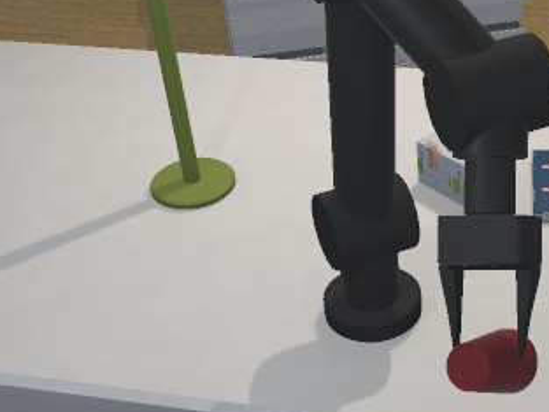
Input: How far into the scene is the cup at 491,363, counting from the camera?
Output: Depth: 1.16 meters.
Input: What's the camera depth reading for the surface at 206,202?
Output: It's about 1.88 meters away.
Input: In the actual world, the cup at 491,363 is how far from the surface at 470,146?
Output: ~0.23 meters
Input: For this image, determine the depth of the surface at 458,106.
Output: 1.18 meters from the camera.
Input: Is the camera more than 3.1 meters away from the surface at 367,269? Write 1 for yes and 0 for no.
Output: 0
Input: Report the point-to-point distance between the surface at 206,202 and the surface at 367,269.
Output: Looks like 0.43 meters.
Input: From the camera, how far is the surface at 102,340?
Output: 1.65 meters, roughly.
